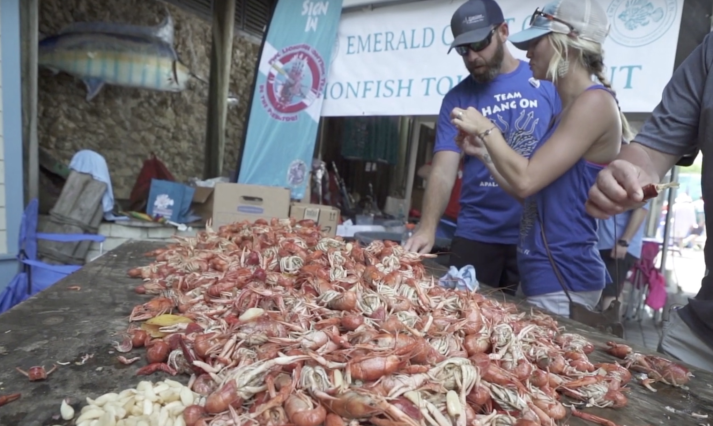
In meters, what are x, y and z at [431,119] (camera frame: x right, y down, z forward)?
(1.26, -1.57, 7.64)

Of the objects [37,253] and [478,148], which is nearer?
[478,148]

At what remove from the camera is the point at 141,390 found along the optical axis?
1214 mm

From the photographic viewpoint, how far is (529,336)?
5.59 ft

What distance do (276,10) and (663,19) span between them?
3861 mm

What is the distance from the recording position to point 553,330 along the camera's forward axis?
1936 mm

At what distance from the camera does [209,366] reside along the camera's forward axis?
1.28 meters

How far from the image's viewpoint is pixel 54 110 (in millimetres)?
5834

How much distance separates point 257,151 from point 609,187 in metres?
4.31

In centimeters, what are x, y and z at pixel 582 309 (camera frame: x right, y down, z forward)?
(111, 48, 223)

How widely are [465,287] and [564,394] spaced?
830mm

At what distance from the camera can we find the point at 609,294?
4.12 metres

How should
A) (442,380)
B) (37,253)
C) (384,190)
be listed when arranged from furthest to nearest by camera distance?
(384,190) → (37,253) → (442,380)

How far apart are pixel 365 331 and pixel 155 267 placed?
168 cm

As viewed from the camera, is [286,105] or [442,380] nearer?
[442,380]

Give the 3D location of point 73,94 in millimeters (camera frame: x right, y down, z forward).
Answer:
(-3843, -1599, 6013)

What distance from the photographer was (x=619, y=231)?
4.59m

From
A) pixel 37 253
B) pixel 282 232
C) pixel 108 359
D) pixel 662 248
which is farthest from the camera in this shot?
pixel 662 248

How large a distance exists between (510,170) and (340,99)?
10.3 feet

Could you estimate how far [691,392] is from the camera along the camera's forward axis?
157cm

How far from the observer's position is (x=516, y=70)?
3327 millimetres

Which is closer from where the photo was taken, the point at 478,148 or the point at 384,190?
the point at 478,148

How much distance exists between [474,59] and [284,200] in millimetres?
2307
